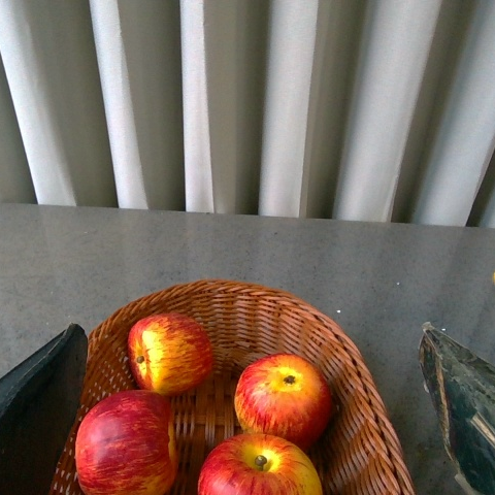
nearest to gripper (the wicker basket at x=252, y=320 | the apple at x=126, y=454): The apple
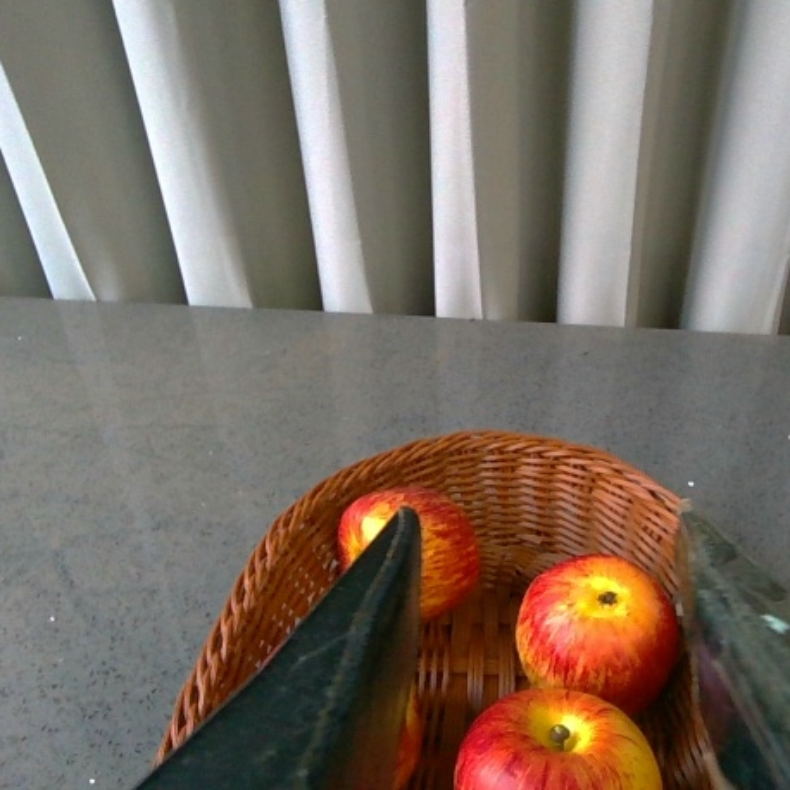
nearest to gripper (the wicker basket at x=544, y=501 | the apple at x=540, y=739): The apple
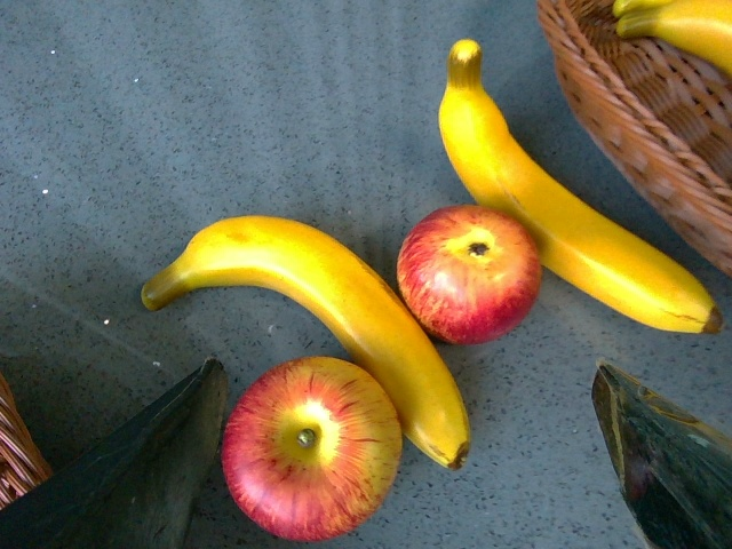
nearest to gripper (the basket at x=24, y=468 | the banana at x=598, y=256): The basket
